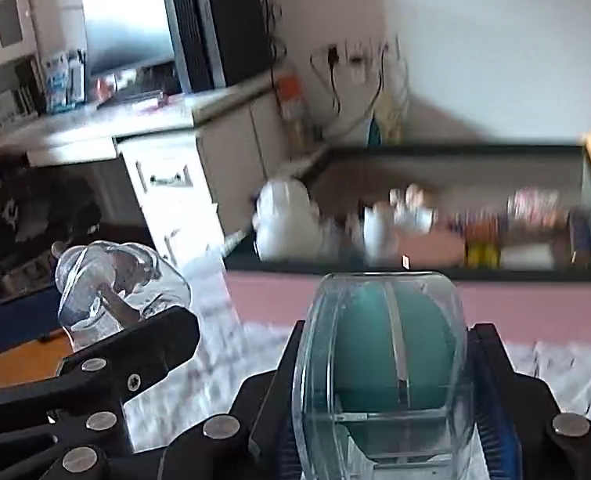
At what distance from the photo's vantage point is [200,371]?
12.78 inches

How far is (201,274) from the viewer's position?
44.2 centimetres

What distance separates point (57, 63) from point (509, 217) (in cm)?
223.2

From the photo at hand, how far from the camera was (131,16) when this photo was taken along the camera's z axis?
5.023 feet

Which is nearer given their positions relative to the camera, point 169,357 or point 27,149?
point 169,357

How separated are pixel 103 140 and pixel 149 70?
1.749ft

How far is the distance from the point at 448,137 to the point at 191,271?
115.4 centimetres

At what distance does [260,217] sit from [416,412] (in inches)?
11.11

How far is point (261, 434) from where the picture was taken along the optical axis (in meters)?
0.084

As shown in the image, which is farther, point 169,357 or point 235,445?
point 169,357

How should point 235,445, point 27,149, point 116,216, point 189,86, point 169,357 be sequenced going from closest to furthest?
point 235,445 → point 169,357 → point 189,86 → point 27,149 → point 116,216

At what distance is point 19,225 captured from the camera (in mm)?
1615

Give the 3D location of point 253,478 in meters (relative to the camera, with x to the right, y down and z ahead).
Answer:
(-0.009, 0.040, 0.075)

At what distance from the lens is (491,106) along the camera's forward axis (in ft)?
4.243

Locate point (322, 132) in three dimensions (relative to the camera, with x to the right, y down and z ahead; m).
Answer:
(0.085, -0.348, 1.551)

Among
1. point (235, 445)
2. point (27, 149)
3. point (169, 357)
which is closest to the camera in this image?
point (235, 445)

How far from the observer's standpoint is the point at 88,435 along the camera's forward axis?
82 mm

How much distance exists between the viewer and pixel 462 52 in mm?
1258

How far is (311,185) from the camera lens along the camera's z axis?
476 mm

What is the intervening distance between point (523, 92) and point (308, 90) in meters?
0.675

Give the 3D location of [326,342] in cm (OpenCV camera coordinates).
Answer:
(0.6, 2.2, 10.5)

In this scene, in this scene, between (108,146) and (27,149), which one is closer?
(108,146)

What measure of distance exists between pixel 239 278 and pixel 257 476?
27.5 cm
